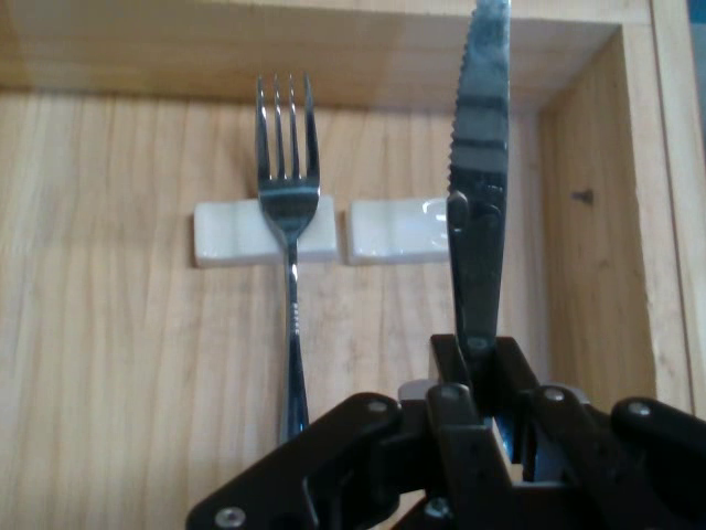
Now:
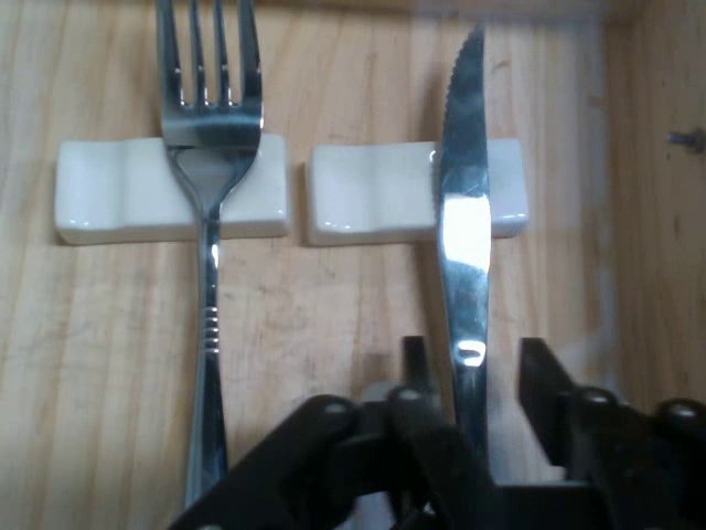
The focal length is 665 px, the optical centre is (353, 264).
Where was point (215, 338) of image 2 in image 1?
[297, 323]
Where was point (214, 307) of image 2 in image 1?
[295, 305]
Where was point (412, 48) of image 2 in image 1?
[412, 133]
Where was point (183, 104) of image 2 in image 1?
[271, 177]
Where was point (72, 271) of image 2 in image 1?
[201, 284]
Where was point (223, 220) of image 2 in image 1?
[298, 250]
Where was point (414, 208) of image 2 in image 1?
[416, 240]
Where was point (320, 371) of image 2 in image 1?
[359, 346]
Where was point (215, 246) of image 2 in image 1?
[294, 267]
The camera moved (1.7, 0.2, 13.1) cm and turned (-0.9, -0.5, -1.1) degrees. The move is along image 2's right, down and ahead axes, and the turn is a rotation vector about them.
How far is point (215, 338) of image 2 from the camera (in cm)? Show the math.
Match in image 1: (297, 323)
Lens distortion: small
Without the rotation = (297, 323) rotated by (0.9, 0.5, 1.1) degrees = (302, 311)
Parallax in x = 302 - 215 = 87 px
Pixels from centre = 302 - 353 = -51 px
Depth = (focal length * move right - pixels from centre * move ahead) / parallax = (665 * 1.7 - (-51) * 13.1) / 87 = (1130.5 - (-668.1)) / 87 = 1798.6 / 87 = 20.7 cm
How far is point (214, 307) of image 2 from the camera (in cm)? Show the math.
Match in image 1: (295, 305)
Lens distortion: small
Without the rotation = (295, 305) rotated by (0.9, 0.5, 1.1) degrees = (300, 293)
Parallax in x = 300 - 214 = 86 px
Pixels from centre = 300 - 353 = -53 px
Depth = (focal length * move right - pixels from centre * move ahead) / parallax = (665 * 1.7 - (-53) * 13.1) / 86 = (1130.5 - (-694.3)) / 86 = 1824.8 / 86 = 21.2 cm
